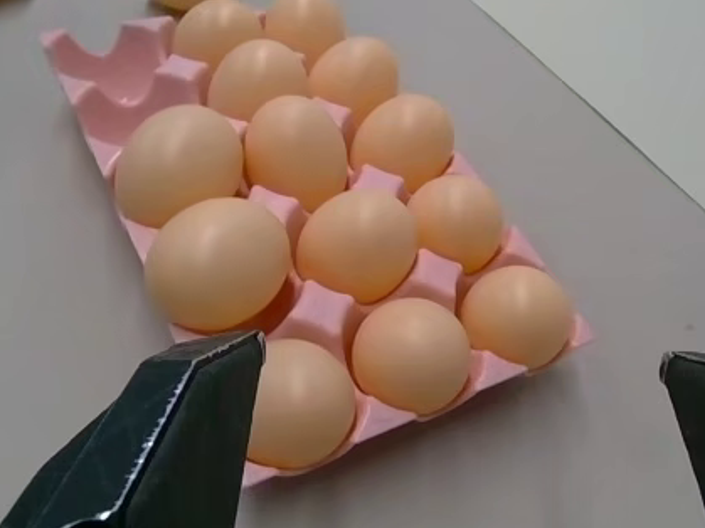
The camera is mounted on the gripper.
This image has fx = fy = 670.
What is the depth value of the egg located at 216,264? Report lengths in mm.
202 millimetres

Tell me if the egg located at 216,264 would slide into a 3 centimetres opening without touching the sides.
No

